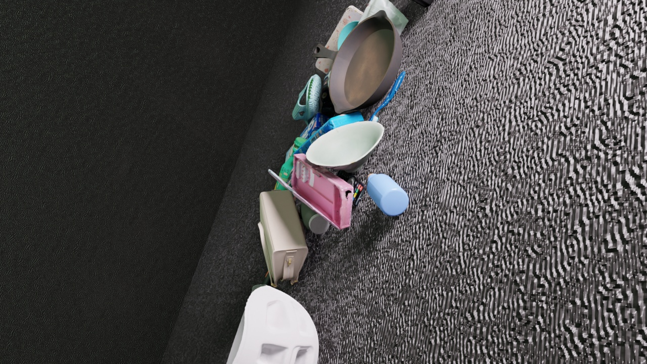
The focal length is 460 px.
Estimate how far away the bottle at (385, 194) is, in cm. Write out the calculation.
Endpoints: (368, 175), (404, 211)
Physical span ~ 8.6 cm
Span in pixels = sqrt((404 - 368)**2 + (211 - 175)**2) = 51 px
Depth = focal length * physical span / span in pixels = 460 * 8.6 / 51 = 77.6 cm
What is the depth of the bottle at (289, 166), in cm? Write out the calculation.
Endpoints: (301, 136), (278, 190)
Physical span ~ 16.5 cm
Span in pixels = sqrt((301 - 278)**2 + (190 - 136)**2) = 59 px
Depth = focal length * physical span / span in pixels = 460 * 16.5 / 59 = 128.6 cm
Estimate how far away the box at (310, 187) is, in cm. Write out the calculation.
Endpoints: (268, 169), (345, 227)
Physical span ~ 20.3 cm
Span in pixels = sqrt((345 - 268)**2 + (227 - 169)**2) = 96 px
Depth = focal length * physical span / span in pixels = 460 * 20.3 / 96 = 97.3 cm
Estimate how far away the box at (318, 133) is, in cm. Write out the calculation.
Endpoints: (279, 175), (358, 111)
Physical span ~ 25.3 cm
Span in pixels = sqrt((358 - 279)**2 + (175 - 111)**2) = 102 px
Depth = focal length * physical span / span in pixels = 460 * 25.3 / 102 = 114.1 cm
